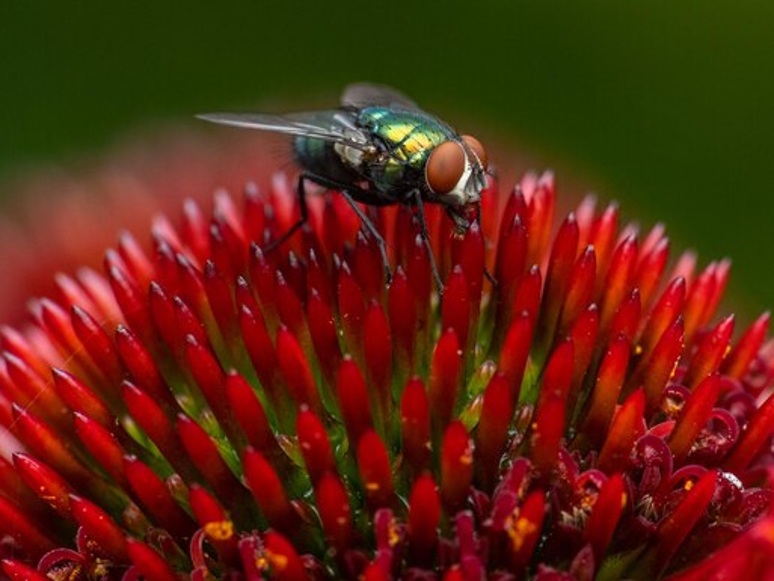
Between the red spike on flower head at (559,276) and the spot at pixel (368,252), the distance is 6 millimetres.
Measured from the camera, the fly at (379,159) is 75 millimetres away.
A straight line from the spot at pixel (308,371) to the fly at (379,159) would be 9 millimetres long.
Seen from the camera, the red spike on flower head at (559,276) lies at a depth of 73 millimetres.
The spot at pixel (555,376) has a depth from the camera of 68 millimetres.
Taking depth into account, the spot at pixel (574,391) and the spot at pixel (555,376) are 2 millimetres apart.
The scene depth at the spot at pixel (308,371) is 70 millimetres.
